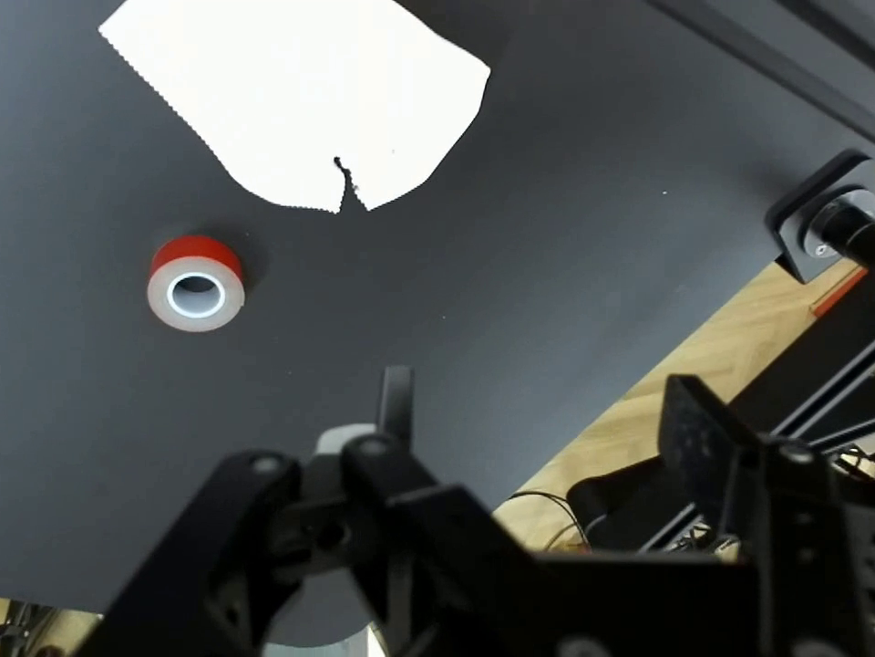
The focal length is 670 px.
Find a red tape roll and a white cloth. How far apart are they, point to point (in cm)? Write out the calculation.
Red tape roll: pixel (195, 293), depth ~ 38.9 cm
White cloth: pixel (304, 83), depth ~ 34.6 cm
Difference in the image plane ~ 12.8 cm
Depth difference = 38.9 - 34.6 = 4.3 cm
Distance = sqrt(difference in the image plane**2 + depth difference**2) = sqrt(12.8**2 + 4.3**2) = 13.5 cm
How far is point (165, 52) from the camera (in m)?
0.322
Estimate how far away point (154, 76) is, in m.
0.327
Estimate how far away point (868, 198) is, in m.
0.470
